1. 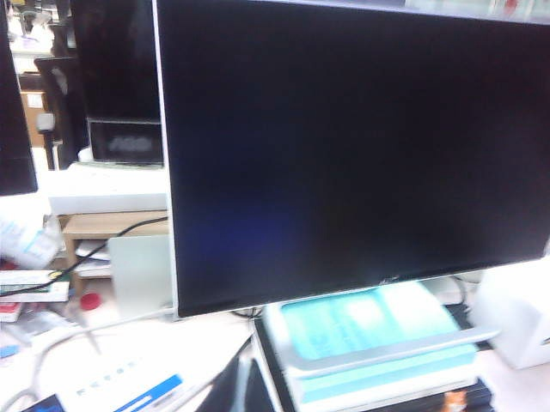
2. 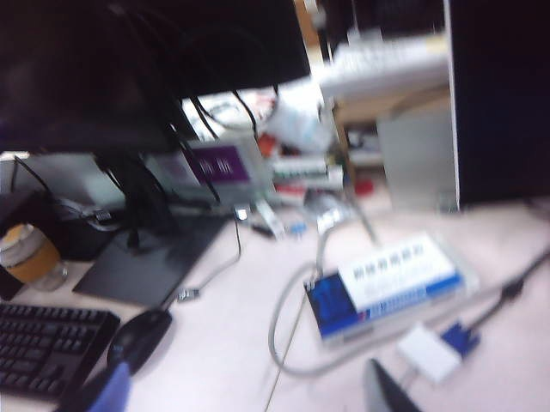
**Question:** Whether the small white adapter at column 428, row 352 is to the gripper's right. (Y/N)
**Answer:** Y

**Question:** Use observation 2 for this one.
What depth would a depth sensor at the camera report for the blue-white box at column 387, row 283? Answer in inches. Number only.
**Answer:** 19.9

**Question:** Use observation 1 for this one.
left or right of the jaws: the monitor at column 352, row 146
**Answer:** right

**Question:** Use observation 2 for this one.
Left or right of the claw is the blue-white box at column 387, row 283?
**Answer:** right

